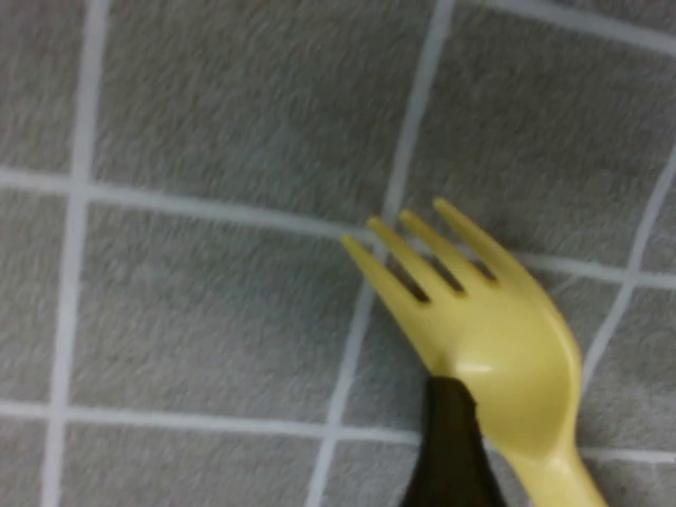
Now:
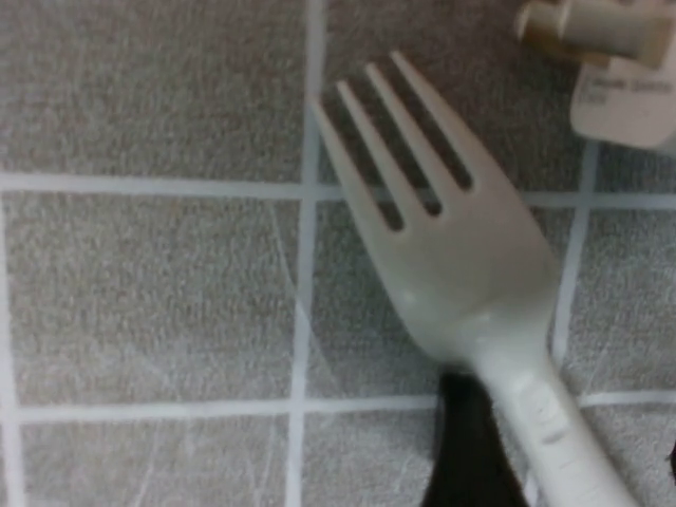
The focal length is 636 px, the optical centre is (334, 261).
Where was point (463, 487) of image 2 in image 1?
on the gripper
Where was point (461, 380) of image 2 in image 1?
on the gripper
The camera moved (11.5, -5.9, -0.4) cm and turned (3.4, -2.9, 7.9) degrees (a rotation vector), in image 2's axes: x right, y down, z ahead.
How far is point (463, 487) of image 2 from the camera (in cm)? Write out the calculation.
In image 1: it moves with the camera, so can't triangulate
Depth by eye ≈ 7.6 cm
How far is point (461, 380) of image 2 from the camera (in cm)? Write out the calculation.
In image 1: it moves with the camera, so can't triangulate
Depth by eye ≈ 10.6 cm
